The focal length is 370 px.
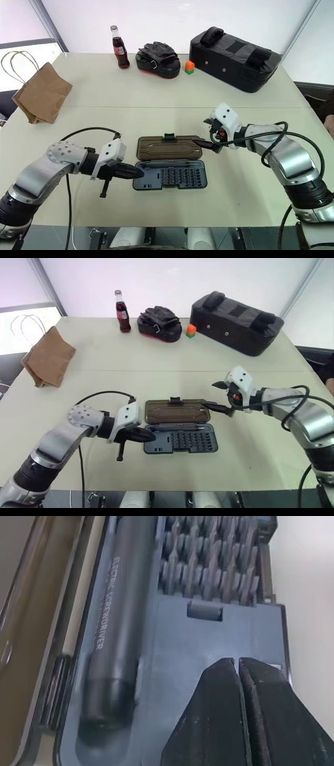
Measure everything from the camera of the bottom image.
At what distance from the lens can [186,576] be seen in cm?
15.8

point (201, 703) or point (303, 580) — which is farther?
point (303, 580)

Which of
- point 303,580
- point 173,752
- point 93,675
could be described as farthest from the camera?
point 303,580

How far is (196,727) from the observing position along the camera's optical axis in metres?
0.066

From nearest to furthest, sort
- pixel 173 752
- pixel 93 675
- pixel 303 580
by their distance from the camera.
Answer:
1. pixel 173 752
2. pixel 93 675
3. pixel 303 580

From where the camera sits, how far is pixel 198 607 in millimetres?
152

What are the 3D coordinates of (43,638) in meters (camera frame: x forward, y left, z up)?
(0.148, 0.047, 0.001)

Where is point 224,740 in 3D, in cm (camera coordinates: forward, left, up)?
(6.3, -1.0, -1.7)

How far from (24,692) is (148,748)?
0.050m

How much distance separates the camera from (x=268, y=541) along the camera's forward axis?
18.3 cm

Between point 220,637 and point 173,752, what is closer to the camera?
point 173,752

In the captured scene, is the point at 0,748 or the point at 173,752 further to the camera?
the point at 0,748

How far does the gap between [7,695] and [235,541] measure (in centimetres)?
11.5

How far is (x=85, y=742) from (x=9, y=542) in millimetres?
95

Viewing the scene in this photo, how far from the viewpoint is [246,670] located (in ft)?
0.270

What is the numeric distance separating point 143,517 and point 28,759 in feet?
0.348

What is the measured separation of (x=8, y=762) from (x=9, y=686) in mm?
27

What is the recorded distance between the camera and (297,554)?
0.186 meters

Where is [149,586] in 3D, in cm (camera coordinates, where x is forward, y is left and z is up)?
(15.2, 0.7, 2.2)

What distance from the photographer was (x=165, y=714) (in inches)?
5.08

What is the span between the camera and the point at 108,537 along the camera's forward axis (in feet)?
0.531

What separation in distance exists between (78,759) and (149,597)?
6.6 cm

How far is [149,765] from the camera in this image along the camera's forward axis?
0.121 metres
